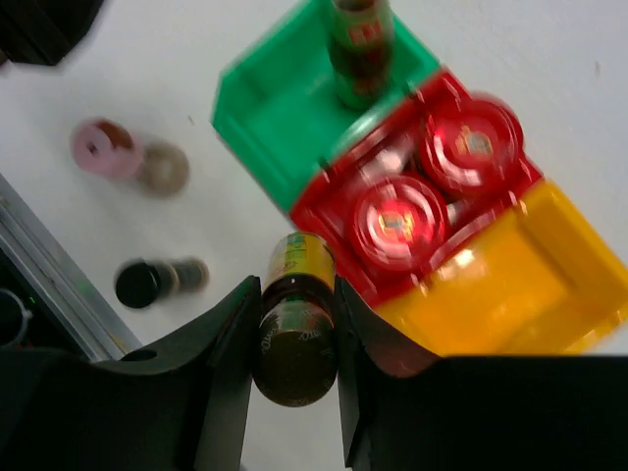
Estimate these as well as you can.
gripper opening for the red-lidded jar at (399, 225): 6.5 cm
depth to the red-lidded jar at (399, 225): 25.1 cm
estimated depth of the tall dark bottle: 24.0 cm
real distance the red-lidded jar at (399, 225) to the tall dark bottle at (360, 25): 12.9 cm
